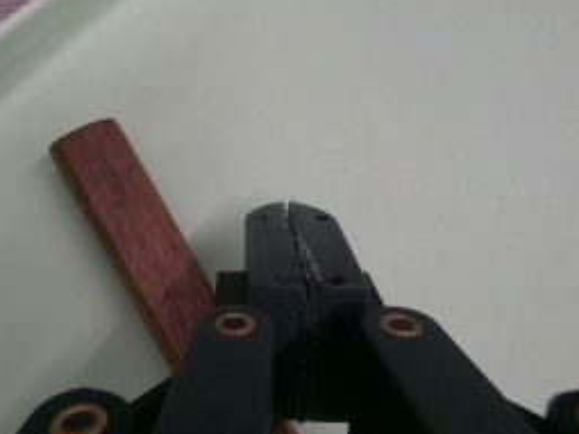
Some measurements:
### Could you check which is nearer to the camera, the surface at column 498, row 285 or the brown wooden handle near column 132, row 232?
the brown wooden handle near column 132, row 232

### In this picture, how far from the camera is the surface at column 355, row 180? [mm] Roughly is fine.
about 130 millimetres

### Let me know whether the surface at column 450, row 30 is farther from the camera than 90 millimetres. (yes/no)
yes

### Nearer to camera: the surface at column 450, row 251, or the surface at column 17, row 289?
the surface at column 17, row 289

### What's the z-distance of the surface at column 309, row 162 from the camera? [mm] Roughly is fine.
about 128 millimetres

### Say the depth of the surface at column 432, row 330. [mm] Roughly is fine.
about 70 millimetres

